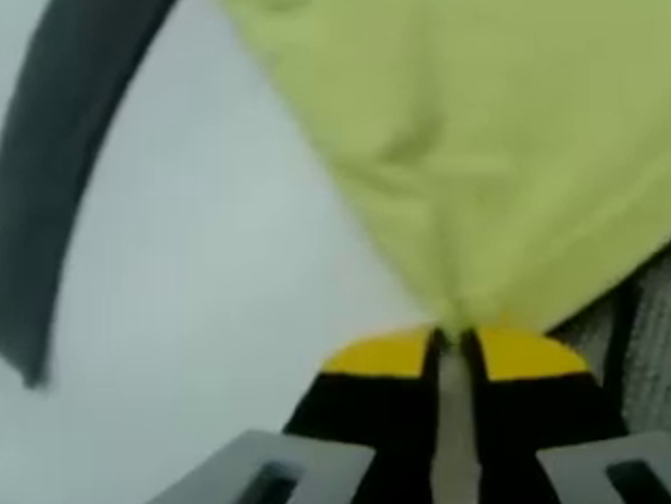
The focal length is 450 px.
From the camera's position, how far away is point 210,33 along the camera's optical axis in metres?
0.165

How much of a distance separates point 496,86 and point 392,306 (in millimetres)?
75

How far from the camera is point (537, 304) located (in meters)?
0.119

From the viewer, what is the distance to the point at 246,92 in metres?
0.157

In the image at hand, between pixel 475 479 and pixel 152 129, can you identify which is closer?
pixel 475 479

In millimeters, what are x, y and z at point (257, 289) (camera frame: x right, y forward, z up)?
(-26, 152, -13)

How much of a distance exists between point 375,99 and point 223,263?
0.251 ft

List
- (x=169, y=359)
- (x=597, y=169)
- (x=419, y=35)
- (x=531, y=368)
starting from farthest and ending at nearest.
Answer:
(x=169, y=359) > (x=419, y=35) > (x=597, y=169) > (x=531, y=368)

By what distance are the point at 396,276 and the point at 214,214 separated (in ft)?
0.223

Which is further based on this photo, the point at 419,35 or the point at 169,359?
the point at 169,359

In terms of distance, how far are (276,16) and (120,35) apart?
8.9 centimetres

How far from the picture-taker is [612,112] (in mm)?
112

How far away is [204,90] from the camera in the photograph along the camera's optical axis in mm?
164

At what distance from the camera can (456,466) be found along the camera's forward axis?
5.14 inches

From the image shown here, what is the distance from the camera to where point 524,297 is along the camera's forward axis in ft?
0.393

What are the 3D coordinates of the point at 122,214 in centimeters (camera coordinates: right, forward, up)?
(-8.9, 17.4, 1.0)

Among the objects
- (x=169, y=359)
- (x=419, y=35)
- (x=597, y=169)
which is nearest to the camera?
(x=597, y=169)

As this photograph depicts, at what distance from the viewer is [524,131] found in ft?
0.398

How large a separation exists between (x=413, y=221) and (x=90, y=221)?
5.56 inches

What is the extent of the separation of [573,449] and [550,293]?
6.1 cm

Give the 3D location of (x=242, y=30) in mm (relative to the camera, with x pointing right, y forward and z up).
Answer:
(-40, 159, 82)

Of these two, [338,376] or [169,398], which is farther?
[169,398]

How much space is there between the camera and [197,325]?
160 millimetres
